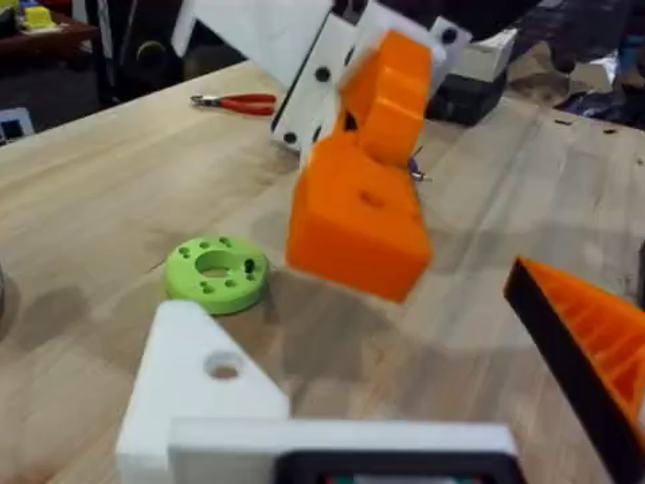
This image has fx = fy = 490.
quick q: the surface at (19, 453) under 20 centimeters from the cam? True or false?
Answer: False
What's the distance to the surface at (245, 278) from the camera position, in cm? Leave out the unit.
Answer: 40.2
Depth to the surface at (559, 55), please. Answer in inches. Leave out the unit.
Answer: 41.2
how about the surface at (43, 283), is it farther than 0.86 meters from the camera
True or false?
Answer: False
